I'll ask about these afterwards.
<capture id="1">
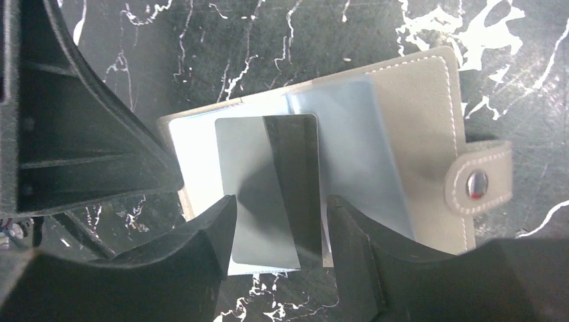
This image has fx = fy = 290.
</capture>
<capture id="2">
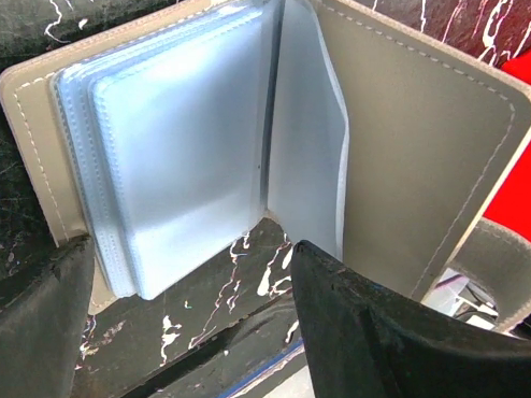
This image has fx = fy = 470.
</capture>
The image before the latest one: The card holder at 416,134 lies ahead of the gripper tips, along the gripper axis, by 1 centimeter.
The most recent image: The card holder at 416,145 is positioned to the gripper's right.
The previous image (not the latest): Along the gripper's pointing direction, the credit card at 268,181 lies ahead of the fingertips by 1 centimeter.
